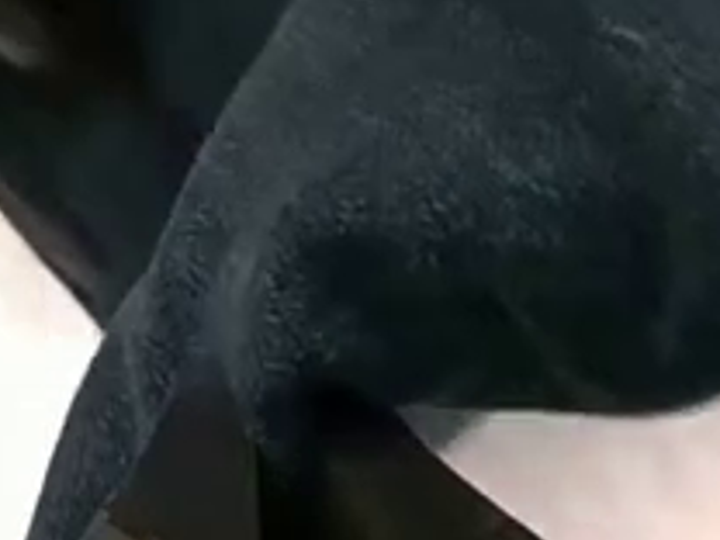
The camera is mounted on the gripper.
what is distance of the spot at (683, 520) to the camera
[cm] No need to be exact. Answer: The camera is 29 cm from the spot at (683, 520).
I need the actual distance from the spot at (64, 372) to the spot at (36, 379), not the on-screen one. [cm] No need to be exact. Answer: Around 1 cm.
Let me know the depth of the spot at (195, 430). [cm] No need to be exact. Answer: Roughly 9 cm.
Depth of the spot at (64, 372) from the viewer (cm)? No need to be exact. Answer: Somewhere near 35 cm.
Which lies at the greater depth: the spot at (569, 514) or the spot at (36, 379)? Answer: The spot at (36, 379), I'd say.
